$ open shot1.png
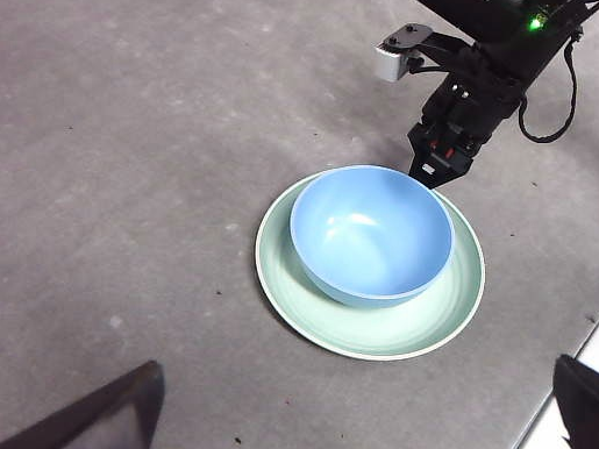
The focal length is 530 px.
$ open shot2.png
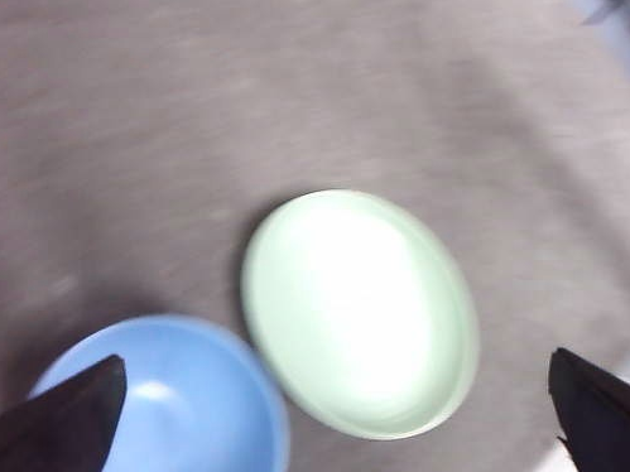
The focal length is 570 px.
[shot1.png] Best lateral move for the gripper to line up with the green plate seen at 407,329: right.
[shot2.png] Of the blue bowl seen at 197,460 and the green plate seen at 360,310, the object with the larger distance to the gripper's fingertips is the green plate.
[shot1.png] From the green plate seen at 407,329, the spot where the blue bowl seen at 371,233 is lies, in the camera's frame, 2.9 cm left, 8.1 cm up and 4.5 cm forward.
